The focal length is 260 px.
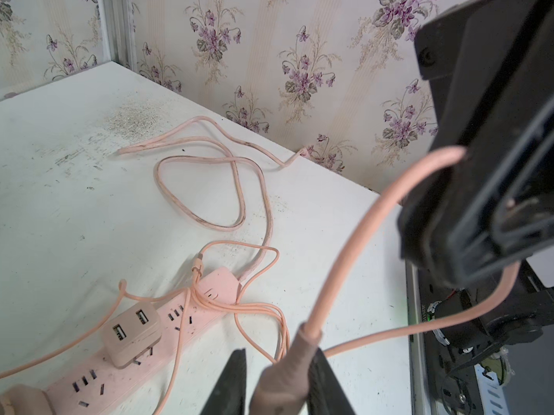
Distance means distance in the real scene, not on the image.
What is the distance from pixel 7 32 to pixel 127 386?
547mm

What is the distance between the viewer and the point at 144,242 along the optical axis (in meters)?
0.337

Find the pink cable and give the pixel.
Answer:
(349, 246)

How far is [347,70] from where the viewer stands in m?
0.524

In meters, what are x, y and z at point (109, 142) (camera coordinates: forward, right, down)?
(0.429, -0.272, -0.098)

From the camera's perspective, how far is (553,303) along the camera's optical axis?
0.256 metres

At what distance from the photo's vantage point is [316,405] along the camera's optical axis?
7.2 centimetres

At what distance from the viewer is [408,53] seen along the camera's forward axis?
47.8 centimetres

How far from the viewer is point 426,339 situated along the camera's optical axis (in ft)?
1.203

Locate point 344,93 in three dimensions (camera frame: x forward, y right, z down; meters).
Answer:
(0.550, 0.140, -0.222)

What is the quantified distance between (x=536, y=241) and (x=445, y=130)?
0.032m

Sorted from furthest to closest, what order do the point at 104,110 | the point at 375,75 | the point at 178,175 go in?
1. the point at 375,75
2. the point at 104,110
3. the point at 178,175

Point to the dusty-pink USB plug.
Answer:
(275, 390)

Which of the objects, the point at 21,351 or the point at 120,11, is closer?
the point at 21,351

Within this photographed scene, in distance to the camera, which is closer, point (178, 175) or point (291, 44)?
point (178, 175)

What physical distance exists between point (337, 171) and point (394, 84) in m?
0.214

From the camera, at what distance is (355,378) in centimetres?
31.0

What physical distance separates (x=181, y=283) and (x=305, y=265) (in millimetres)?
176

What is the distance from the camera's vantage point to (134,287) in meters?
0.299
